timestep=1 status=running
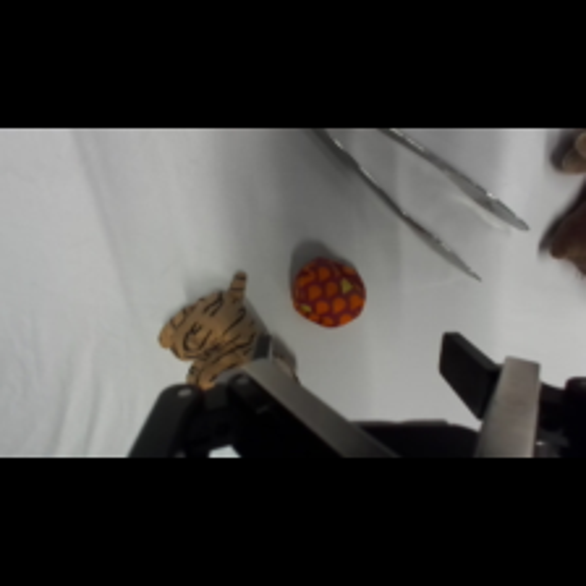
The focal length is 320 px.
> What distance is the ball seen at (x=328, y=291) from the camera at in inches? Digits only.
10.7
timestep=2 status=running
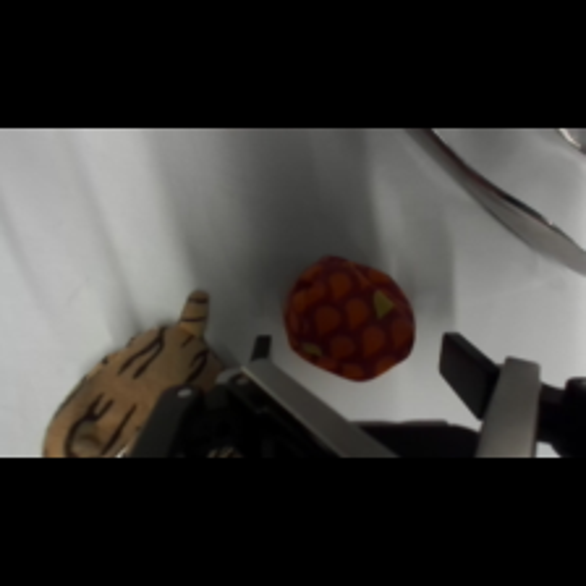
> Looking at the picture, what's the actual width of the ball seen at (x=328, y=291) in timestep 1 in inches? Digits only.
2.5
